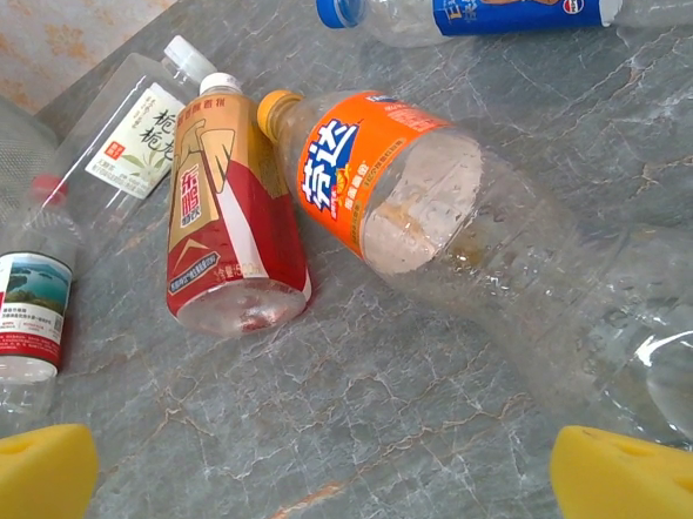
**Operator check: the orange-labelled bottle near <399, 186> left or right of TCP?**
Right

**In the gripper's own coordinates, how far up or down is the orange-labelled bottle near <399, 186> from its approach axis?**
0.027 metres up

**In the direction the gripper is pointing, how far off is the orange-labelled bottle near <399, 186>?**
0.099 metres

